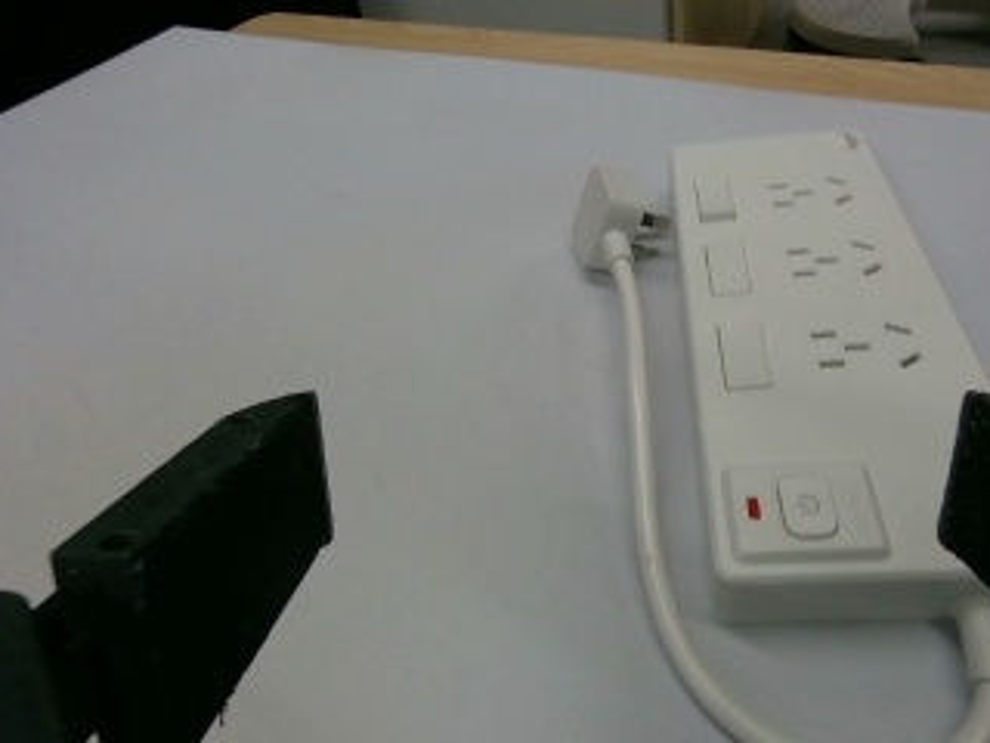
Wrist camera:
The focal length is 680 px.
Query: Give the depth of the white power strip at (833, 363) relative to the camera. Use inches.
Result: Depth: 8.2in.
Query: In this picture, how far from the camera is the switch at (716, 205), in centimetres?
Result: Its depth is about 27.1cm.
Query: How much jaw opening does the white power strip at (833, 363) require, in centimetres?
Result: Something like 8.6cm.
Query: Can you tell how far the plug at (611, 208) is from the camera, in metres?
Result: It's roughly 0.267m from the lens.
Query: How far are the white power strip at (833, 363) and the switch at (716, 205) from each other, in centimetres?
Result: Close to 9.2cm.
